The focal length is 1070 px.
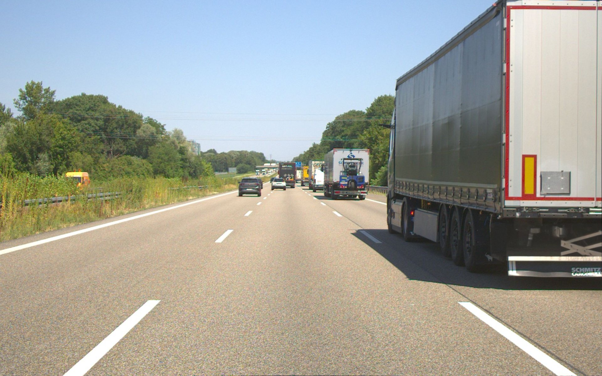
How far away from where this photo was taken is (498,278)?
1585cm

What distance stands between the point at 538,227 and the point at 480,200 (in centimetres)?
138

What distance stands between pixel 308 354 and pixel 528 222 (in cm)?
504

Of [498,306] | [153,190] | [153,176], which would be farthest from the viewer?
[153,176]

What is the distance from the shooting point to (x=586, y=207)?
43.7 ft

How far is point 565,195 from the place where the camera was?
43.6 feet

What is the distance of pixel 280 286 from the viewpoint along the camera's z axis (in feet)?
50.4

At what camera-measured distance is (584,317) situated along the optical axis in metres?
12.3

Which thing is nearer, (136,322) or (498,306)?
(136,322)

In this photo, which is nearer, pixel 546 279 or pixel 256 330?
pixel 256 330

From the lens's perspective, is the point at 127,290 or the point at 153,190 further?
the point at 153,190

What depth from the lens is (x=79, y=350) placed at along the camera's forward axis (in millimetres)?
9589

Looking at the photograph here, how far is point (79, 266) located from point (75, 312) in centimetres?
646

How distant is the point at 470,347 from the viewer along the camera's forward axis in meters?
10.0

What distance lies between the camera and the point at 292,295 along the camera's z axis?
1424 centimetres

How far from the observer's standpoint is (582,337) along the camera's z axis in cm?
1065

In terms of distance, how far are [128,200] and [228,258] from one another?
29.3m

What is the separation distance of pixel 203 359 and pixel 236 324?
2112 millimetres

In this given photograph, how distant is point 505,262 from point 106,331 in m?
6.97

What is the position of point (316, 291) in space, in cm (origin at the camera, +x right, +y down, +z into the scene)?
(24, 146, 1475)

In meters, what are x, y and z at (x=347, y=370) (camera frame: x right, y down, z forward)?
(0.40, 1.51, 8.73)

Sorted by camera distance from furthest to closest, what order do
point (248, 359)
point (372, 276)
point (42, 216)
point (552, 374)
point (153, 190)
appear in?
point (153, 190) > point (42, 216) > point (372, 276) > point (248, 359) > point (552, 374)

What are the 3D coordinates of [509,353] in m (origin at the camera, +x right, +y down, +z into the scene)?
(1.88, 1.50, 9.62)
